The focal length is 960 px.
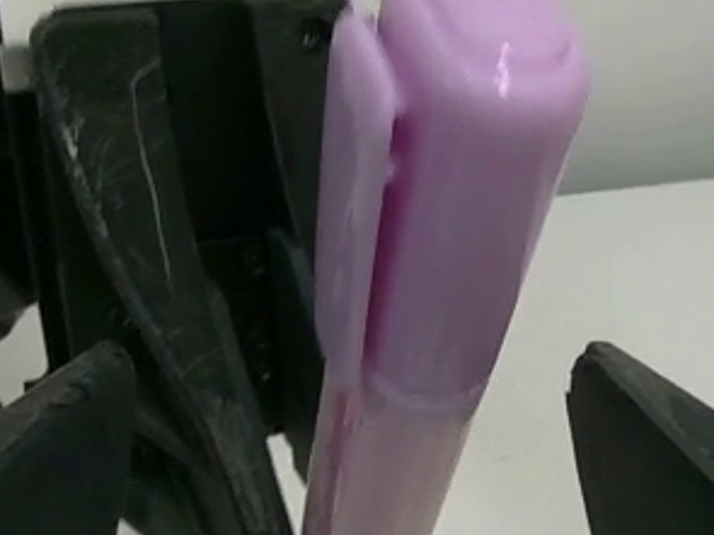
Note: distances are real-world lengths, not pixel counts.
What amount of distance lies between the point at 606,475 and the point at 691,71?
2.735 feet

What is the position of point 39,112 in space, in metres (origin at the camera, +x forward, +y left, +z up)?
(0.174, 0.058, 0.029)

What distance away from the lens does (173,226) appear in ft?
0.558

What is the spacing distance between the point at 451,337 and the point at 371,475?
33 millimetres

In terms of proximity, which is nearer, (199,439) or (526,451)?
(199,439)

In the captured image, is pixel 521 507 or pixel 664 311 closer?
pixel 521 507

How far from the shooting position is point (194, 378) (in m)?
0.162

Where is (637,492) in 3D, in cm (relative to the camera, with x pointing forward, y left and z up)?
(11.5, -3.4, -2.7)

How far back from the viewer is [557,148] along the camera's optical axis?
0.252 feet

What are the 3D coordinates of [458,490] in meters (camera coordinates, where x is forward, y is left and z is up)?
(0.592, -0.063, -0.136)

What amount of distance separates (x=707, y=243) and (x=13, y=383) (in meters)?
0.541

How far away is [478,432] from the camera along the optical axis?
627 millimetres

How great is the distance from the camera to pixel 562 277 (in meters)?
0.741

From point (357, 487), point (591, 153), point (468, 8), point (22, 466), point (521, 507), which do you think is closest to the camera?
point (468, 8)

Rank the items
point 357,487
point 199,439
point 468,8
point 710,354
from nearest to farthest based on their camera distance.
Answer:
point 468,8, point 357,487, point 199,439, point 710,354

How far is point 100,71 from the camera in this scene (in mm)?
174

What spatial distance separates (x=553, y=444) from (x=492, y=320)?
1.791 feet

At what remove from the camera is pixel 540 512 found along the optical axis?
580 millimetres

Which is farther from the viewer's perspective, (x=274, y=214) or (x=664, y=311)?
(x=664, y=311)

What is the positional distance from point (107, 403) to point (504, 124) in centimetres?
8.0

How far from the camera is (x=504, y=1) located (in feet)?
0.251

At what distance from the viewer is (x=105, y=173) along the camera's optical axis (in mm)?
169
